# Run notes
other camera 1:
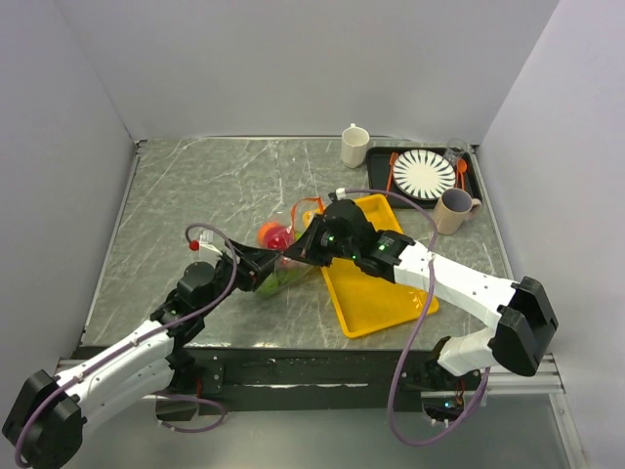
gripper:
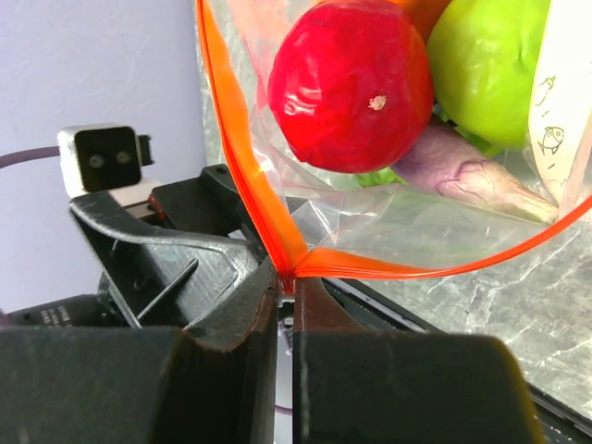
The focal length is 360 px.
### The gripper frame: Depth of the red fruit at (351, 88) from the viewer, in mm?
141

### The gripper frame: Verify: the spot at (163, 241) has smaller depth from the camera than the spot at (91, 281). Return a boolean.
true

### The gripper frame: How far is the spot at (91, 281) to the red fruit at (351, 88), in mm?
638

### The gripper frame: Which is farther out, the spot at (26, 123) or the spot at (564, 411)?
spot at (26, 123)

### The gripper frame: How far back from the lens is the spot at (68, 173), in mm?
237

